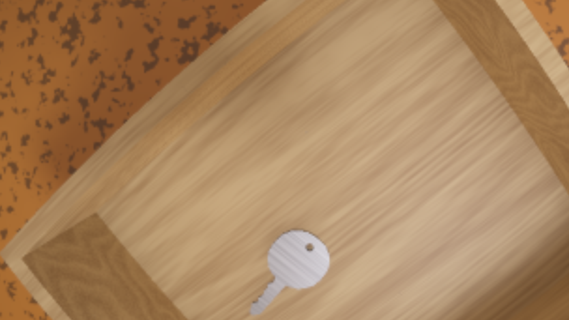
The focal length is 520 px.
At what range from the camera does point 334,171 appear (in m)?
0.234

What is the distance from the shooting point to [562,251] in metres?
0.228

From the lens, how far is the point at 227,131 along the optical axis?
0.236 m

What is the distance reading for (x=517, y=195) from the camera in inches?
8.92

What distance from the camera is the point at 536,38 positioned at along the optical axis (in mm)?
149

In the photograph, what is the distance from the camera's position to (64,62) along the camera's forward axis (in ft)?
0.794

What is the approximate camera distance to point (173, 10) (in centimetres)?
23.3

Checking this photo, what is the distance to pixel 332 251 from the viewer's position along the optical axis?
240 millimetres
